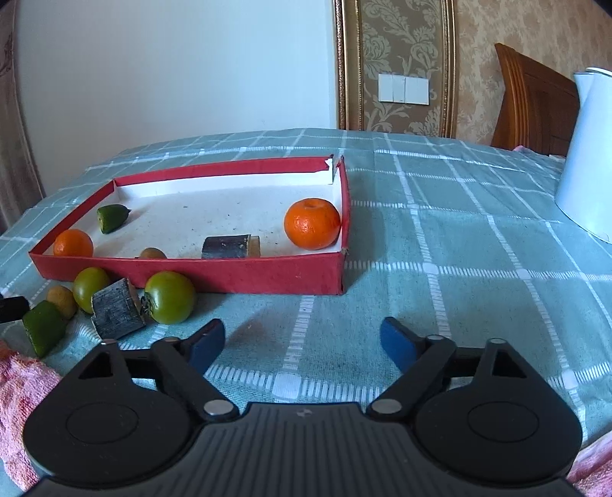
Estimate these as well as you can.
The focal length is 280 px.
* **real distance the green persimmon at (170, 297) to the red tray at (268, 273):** 6.3 cm
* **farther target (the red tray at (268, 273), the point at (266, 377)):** the red tray at (268, 273)
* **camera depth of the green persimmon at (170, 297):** 15.9 cm
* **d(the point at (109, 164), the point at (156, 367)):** 69.4 cm
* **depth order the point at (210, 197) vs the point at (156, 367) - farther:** the point at (210, 197)
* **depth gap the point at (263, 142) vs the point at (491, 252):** 32.2 cm
